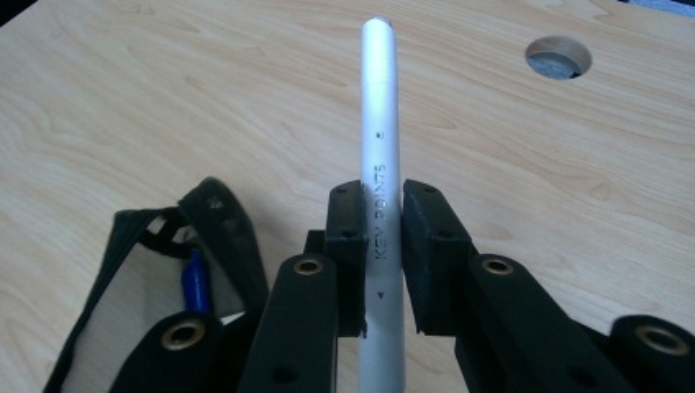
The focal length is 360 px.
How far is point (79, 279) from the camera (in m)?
0.25
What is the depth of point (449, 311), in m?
0.08
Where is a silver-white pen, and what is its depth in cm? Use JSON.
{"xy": [381, 148], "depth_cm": 10.2}
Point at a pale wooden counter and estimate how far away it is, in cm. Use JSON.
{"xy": [166, 107], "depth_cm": 31.7}
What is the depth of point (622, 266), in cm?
21.0
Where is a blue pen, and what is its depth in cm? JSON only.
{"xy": [195, 284], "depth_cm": 23.4}
